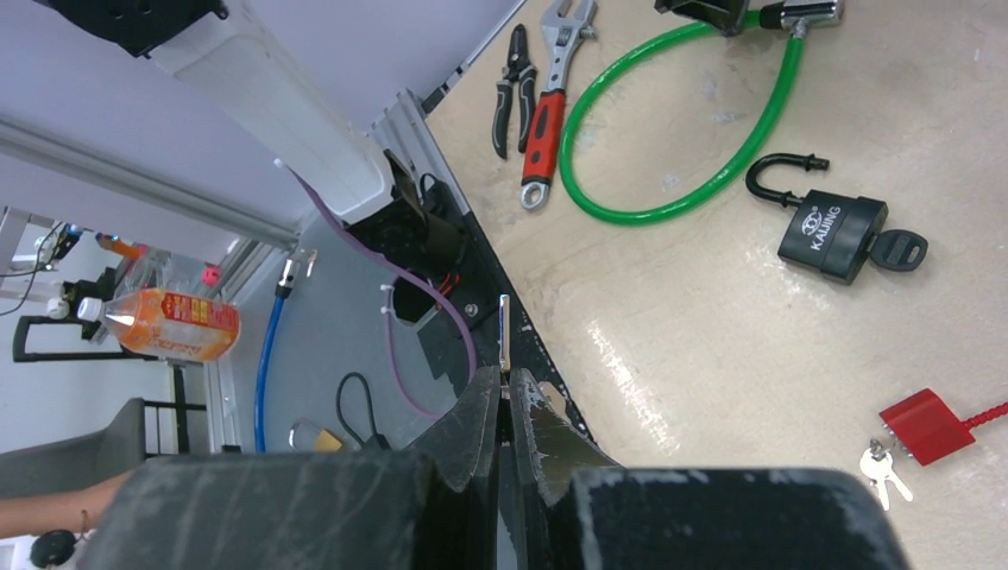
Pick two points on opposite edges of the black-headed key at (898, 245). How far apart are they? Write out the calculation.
Actual span ≈ 2.7 cm
Edge pixels: (892, 271), (903, 229)
Span in pixels = √((903 - 892)² + (271 - 229)²) = 43 px
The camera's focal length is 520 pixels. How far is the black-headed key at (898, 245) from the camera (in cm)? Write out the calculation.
Distance from the camera = focal length · actual span / span in pixels = 520 · 2.7 / 43 = 32.7 cm
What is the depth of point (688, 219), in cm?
43.2
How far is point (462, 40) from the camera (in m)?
0.710
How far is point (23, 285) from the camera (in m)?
0.871
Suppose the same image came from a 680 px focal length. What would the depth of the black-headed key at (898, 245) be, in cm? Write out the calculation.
Distance from the camera = focal length · actual span / span in pixels = 680 · 2.7 / 43 = 42.7 cm
